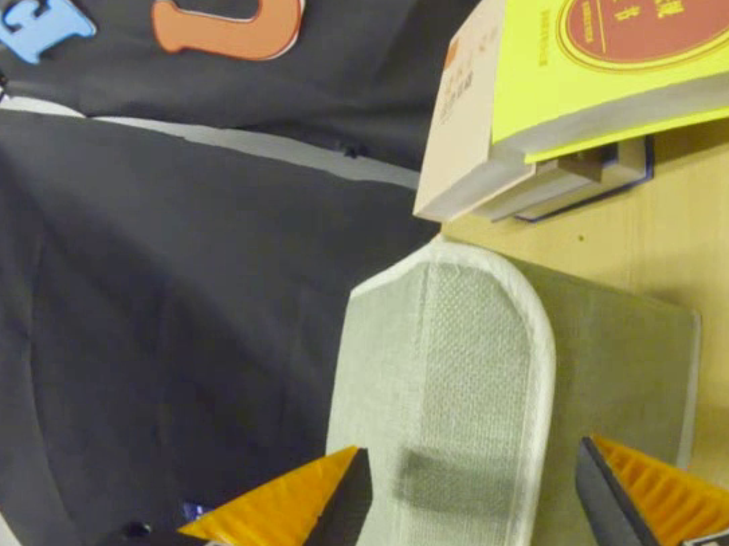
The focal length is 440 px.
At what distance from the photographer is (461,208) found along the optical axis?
1.307 feet

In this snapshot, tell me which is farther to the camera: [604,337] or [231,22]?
[231,22]

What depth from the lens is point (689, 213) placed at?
0.233 meters

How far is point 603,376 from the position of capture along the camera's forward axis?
0.173 meters

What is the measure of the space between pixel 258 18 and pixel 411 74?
0.935 ft

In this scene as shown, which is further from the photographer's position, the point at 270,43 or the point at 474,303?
the point at 270,43

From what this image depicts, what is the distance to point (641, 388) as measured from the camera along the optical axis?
18.1 centimetres

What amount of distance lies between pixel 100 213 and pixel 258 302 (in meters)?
0.512

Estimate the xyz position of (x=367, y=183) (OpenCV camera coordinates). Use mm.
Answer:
(1, -232, 977)

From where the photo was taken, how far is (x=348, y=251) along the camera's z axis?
3.302 feet

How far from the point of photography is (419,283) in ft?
0.564

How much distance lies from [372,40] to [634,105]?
529 millimetres

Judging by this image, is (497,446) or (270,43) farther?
(270,43)

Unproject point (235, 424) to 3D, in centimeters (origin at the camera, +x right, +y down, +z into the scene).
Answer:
(-34.4, 42.7, 102.5)

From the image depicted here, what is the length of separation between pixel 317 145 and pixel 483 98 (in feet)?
2.416

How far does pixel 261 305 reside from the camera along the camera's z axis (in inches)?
40.12

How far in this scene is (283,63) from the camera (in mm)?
703
